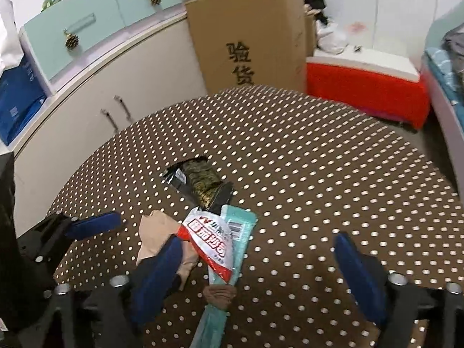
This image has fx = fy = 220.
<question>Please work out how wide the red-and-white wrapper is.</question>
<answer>roughly 0.031 m</answer>
